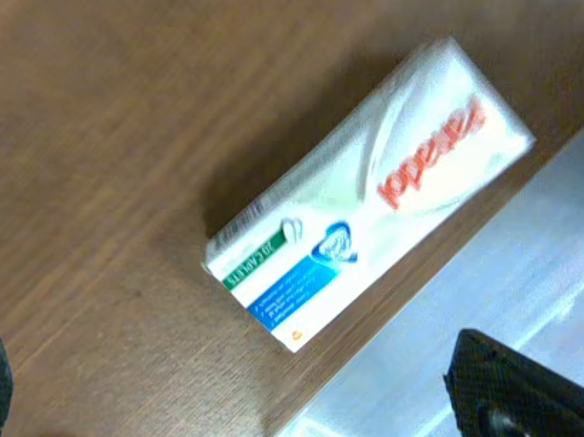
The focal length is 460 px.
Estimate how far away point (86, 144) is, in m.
0.20
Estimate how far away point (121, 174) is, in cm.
19.8
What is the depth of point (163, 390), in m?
0.22
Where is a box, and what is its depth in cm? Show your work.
Pixel: (433, 135)
Edges: (241, 301), (489, 85)
Apparent size = sqrt((489 - 241)^2 + (301 - 85)^2) = 329 px
True size: about 12.0 cm
Distance = focal length * true size / apparent size = 460 * 12.0 / 329 = 16.8 cm
